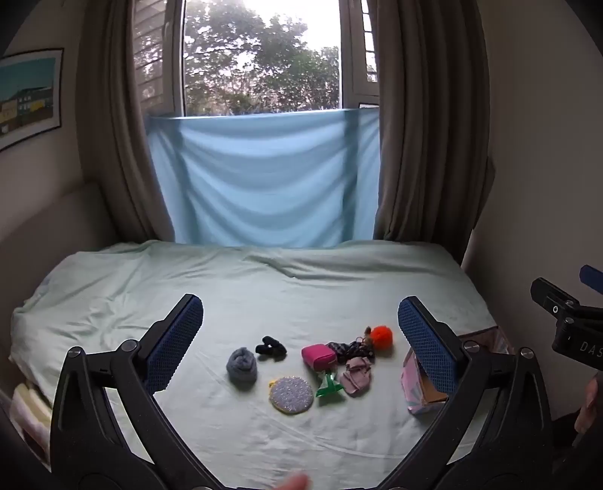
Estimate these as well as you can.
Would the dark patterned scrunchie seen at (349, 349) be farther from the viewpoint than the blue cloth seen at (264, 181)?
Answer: no
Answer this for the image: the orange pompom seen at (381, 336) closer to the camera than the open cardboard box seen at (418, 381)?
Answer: no
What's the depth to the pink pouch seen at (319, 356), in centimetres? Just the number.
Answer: 51.2
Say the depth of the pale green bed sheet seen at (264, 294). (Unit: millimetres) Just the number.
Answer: 810
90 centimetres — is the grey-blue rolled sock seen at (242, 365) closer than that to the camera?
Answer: yes
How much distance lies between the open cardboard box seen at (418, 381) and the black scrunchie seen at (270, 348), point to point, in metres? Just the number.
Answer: 0.396
